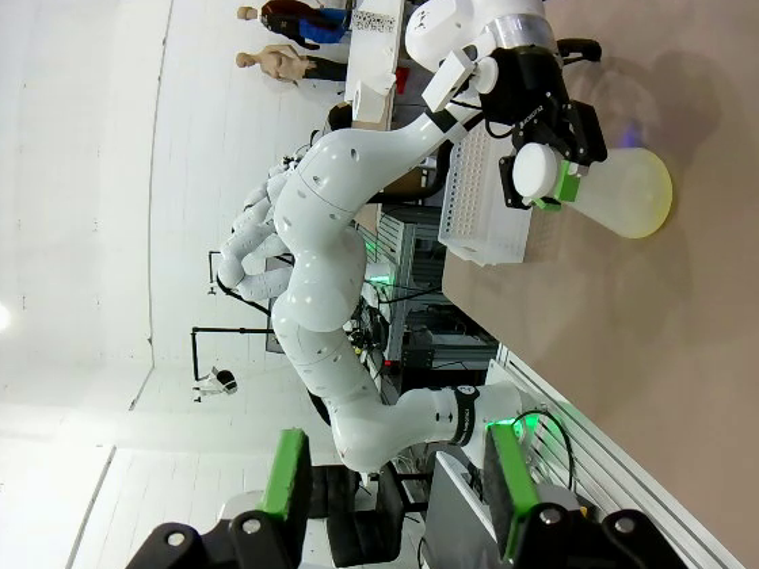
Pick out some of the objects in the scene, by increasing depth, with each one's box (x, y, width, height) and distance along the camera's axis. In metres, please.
white plastic basket: [439, 125, 92, 141], 0.911 m
black office chair: [327, 462, 103, 106], 2.645 m

